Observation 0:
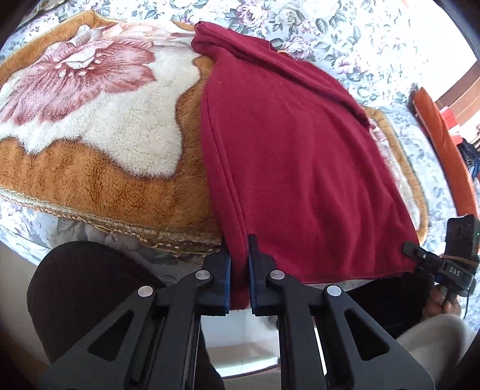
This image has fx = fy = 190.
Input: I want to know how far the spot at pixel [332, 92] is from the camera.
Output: about 288mm
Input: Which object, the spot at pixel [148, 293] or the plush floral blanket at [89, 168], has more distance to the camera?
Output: the plush floral blanket at [89, 168]
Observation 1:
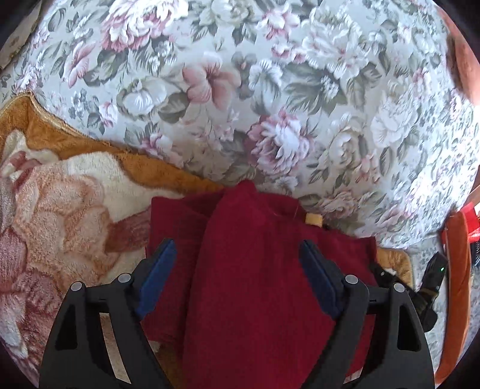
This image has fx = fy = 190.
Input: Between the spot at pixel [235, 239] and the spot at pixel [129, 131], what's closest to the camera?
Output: the spot at pixel [235, 239]
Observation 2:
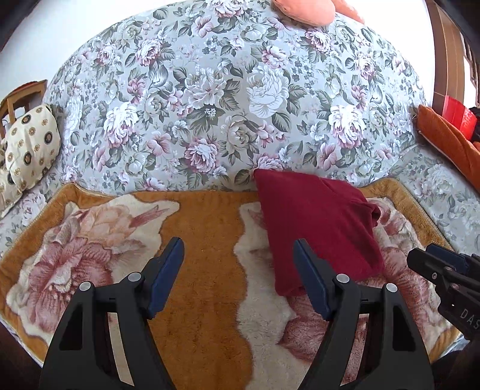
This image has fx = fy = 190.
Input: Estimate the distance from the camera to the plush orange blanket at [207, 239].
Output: about 306mm
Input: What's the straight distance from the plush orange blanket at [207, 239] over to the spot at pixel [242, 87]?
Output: about 348mm
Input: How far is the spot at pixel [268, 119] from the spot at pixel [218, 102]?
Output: about 121mm
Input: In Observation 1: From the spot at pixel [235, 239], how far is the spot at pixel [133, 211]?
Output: about 115mm
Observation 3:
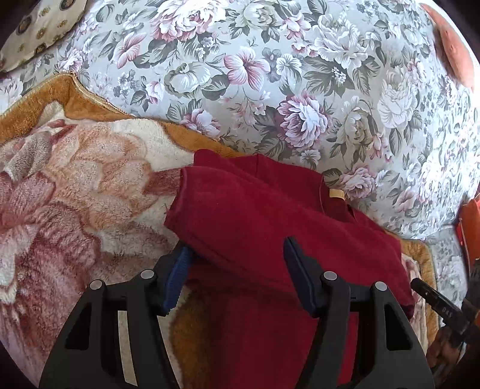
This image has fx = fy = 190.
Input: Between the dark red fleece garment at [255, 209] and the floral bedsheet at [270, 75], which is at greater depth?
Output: the floral bedsheet
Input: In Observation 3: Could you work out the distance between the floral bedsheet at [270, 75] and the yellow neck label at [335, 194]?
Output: about 212mm
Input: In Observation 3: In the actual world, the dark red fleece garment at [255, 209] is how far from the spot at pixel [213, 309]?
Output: about 87mm
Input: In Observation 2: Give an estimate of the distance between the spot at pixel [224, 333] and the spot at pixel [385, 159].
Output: about 553mm
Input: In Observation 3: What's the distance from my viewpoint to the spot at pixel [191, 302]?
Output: about 125mm
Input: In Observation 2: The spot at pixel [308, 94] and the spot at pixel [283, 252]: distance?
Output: about 381mm
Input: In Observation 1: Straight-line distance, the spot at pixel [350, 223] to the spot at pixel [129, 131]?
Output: about 393mm
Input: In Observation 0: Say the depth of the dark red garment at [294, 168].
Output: about 168mm
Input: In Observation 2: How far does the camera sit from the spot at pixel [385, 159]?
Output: about 392mm
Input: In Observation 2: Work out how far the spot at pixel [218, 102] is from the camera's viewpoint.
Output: about 390mm
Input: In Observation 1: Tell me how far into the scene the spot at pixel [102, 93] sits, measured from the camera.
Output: about 162mm
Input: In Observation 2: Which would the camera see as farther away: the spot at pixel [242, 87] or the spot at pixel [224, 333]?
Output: the spot at pixel [242, 87]
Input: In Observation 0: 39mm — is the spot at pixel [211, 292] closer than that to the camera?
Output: no
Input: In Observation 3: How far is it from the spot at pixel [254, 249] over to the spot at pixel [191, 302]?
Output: about 66mm
